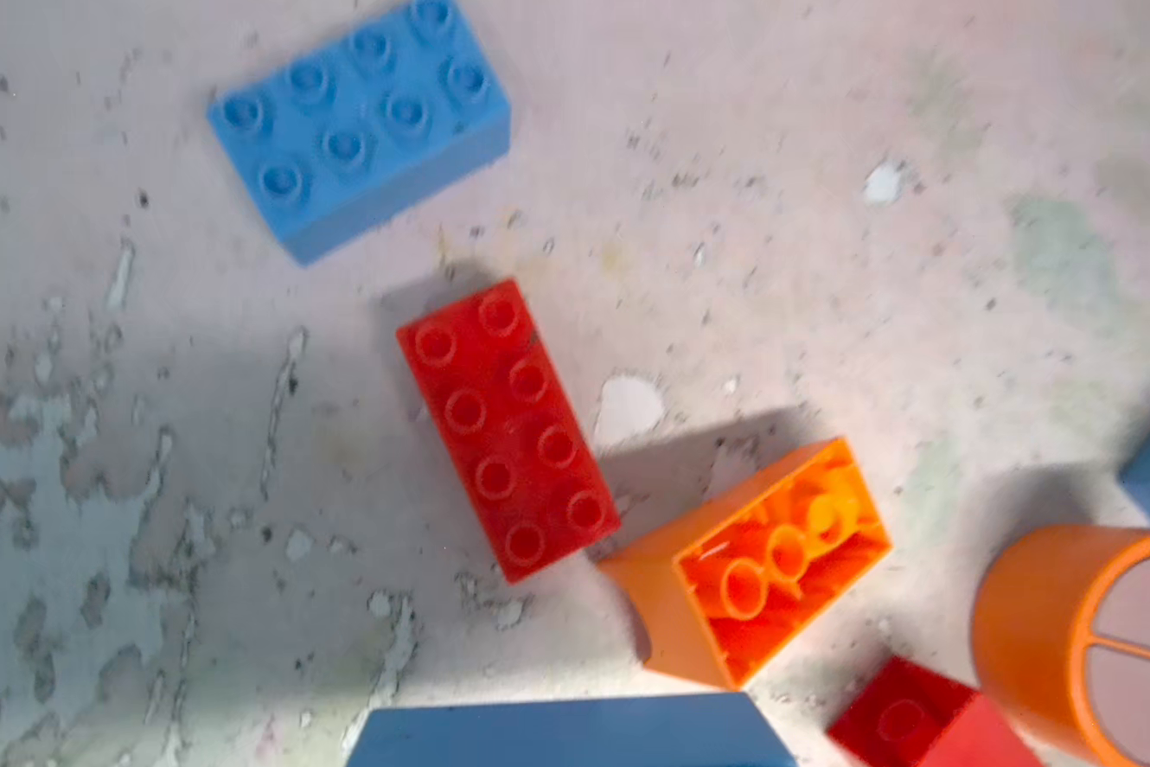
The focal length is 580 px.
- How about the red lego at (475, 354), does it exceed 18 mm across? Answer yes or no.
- yes
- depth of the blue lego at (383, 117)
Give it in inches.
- 5.4 in
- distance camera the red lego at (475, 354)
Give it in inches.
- 5.5 in
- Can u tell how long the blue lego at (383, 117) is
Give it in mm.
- 62 mm
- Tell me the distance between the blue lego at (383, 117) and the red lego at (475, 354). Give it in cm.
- 5.6 cm
